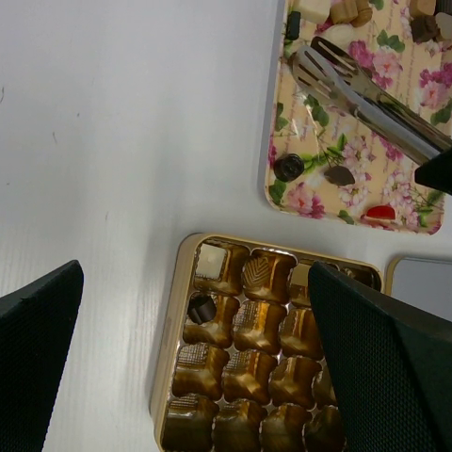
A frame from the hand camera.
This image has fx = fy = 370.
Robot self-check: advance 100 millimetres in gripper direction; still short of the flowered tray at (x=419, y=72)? Yes.
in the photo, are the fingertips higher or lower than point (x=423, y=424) Higher.
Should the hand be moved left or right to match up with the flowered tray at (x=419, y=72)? right
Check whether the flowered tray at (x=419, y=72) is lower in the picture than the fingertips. No.
